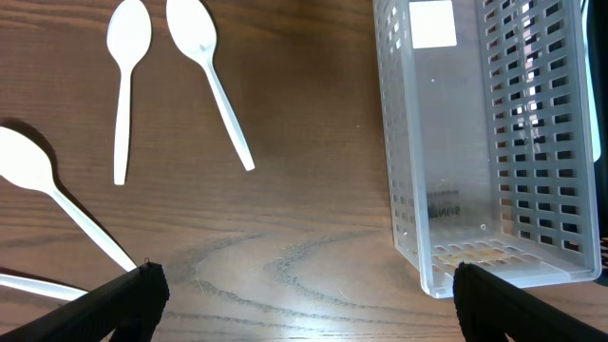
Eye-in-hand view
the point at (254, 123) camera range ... 29 centimetres.
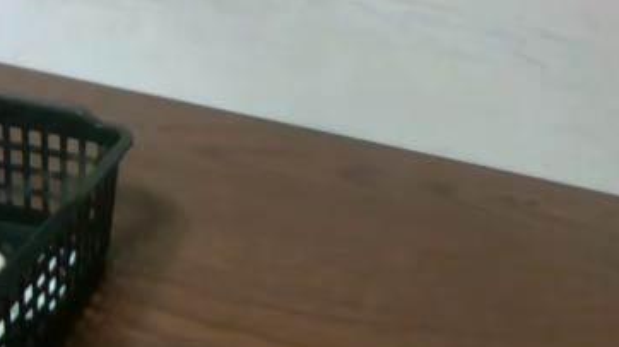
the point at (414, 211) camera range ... 50 centimetres.
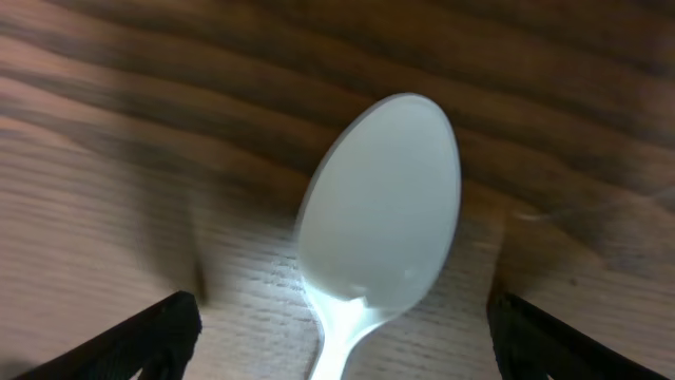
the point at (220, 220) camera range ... 9 centimetres.
